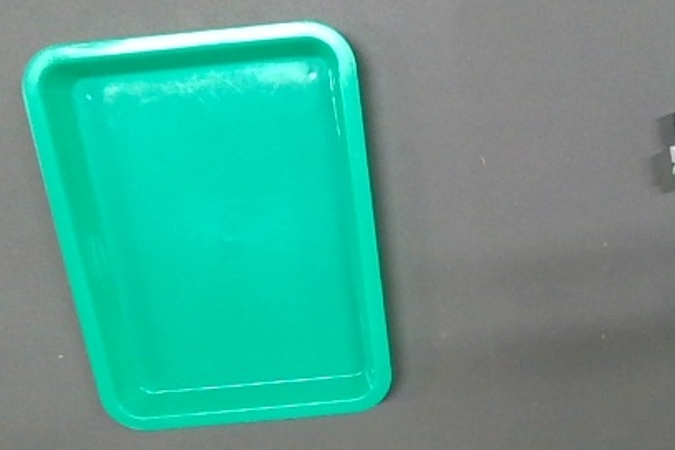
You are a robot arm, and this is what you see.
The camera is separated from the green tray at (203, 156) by 545 millimeters.
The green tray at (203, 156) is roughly 268 millimeters across.
